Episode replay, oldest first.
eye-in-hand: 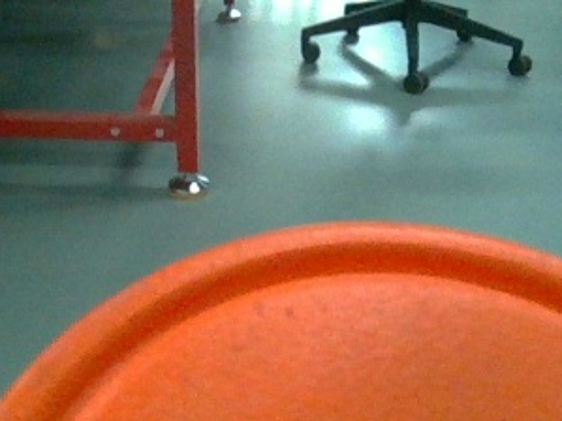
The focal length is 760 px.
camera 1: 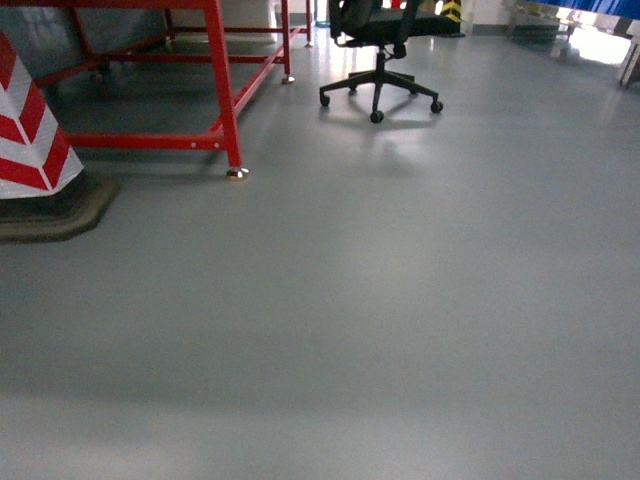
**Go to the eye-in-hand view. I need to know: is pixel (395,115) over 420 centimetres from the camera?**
No

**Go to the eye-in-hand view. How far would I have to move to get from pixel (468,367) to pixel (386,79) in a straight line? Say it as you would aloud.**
Two hundred eight centimetres

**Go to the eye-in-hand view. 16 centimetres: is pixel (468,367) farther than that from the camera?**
No

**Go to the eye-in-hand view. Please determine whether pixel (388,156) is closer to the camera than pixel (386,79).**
Yes

